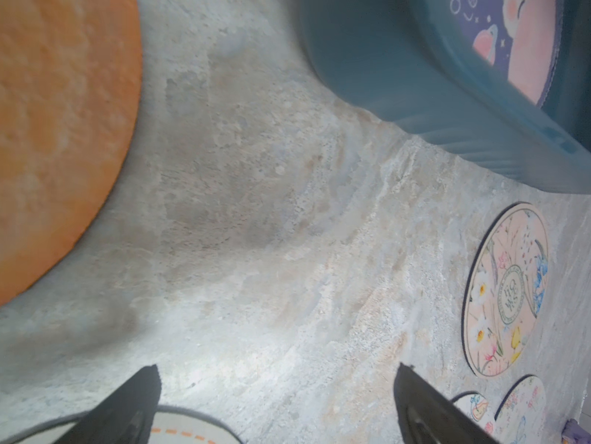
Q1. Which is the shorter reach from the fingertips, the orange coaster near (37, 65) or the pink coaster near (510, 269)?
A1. The orange coaster

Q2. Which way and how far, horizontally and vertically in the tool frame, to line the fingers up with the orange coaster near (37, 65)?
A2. Left 0.080 m; up 0.096 m

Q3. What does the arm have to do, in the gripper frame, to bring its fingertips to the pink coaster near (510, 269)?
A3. Right 0.239 m; down 0.063 m; forward 0.149 m

